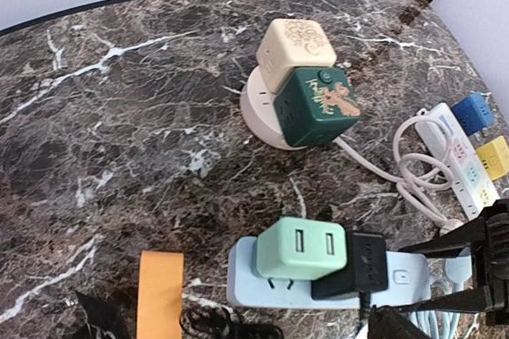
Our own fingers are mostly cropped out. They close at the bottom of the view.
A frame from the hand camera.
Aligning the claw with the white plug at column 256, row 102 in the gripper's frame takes 5 millimetres right and 23 millimetres up.
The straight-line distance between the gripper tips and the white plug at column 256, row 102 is 241 millimetres.
